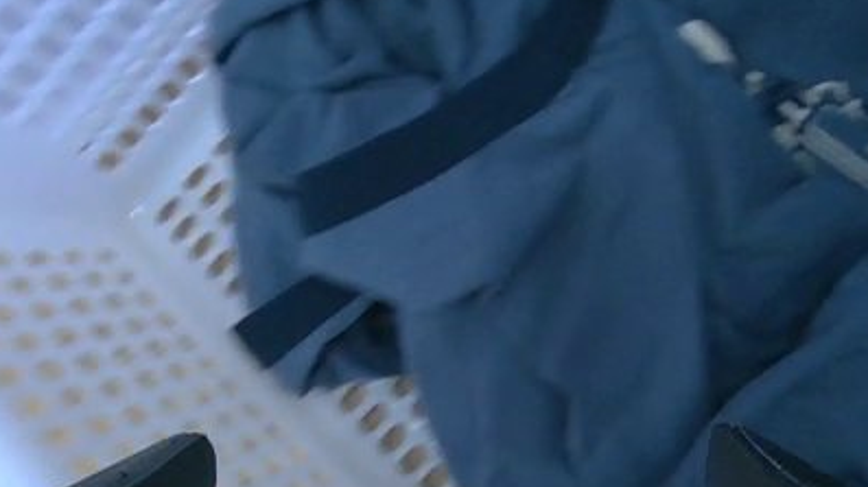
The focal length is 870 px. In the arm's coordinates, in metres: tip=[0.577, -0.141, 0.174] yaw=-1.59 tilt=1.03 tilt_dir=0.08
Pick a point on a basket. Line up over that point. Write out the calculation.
Basket: at (47, 51)
Going straight down, the gripper lands at: (525, 457)
Gap right in the image ≈ -0.134 m
Gap up in the image ≈ 0.119 m
Image right, in the arm's axes = (cos(yaw), sin(yaw)) = (cos(-1.59), sin(-1.59)) = (-0.019, -1.000)
Image up, in the arm's axes = (-sin(yaw), cos(yaw)) = (1.000, -0.019)
Move = gap right * image right + gap up * image up = -0.134 * (-0.019, -1.000) + 0.119 * (1.000, -0.019) = (0.122, 0.132) m
Target = tip + move = (0.577, -0.141) + (0.122, 0.132) = (0.699, -0.009) m
Length of the move = sqrt(0.122^2 + 0.132^2) = 0.180 m
Lined up before the move (within 0.02 m)? 0.180 >= 0.02, so no
